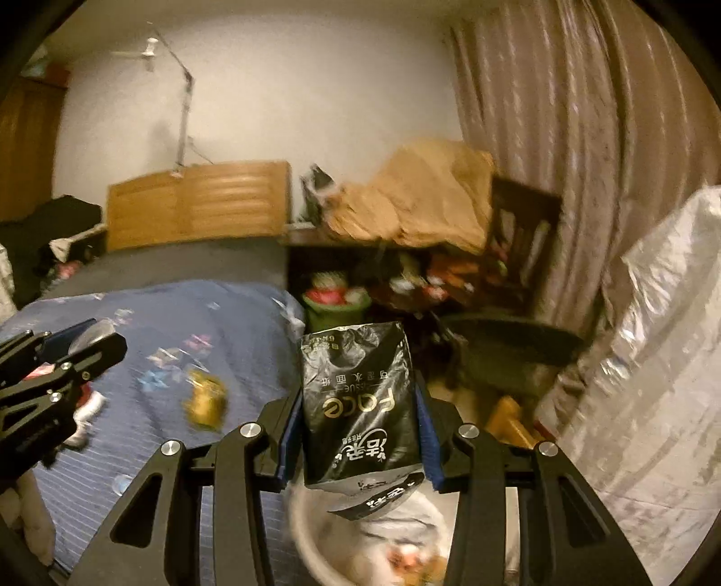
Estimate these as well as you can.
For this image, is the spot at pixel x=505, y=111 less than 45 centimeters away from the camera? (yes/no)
no
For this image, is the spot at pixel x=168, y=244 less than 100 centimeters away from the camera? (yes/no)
no
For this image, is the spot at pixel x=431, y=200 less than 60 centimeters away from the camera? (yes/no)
no
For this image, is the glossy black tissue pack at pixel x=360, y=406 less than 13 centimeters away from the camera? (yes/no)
yes
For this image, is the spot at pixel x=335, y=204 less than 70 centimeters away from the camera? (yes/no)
no
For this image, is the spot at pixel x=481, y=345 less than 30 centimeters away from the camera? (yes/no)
no
